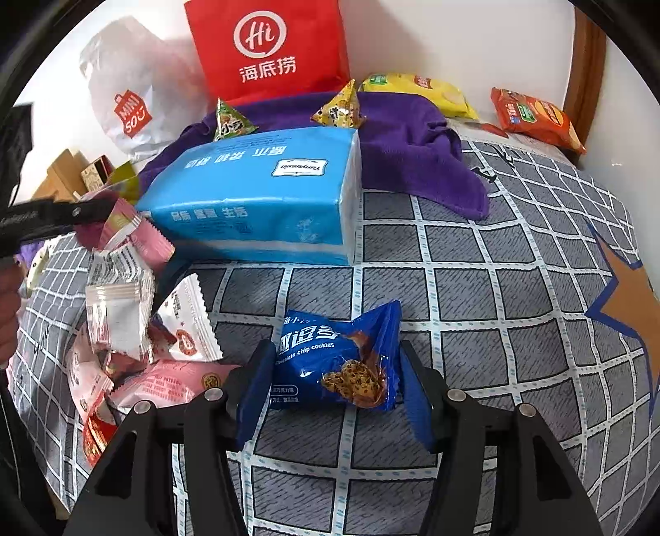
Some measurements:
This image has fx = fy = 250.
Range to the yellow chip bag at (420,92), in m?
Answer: 0.282m, roughly.
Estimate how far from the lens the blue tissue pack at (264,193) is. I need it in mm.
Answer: About 114mm from the camera.
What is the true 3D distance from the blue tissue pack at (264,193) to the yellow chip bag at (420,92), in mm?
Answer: approx 328mm
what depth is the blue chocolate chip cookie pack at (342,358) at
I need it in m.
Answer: Roughly 0.096m from the viewpoint.
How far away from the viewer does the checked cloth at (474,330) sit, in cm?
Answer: 12.0cm or so.
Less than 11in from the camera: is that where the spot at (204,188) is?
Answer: yes
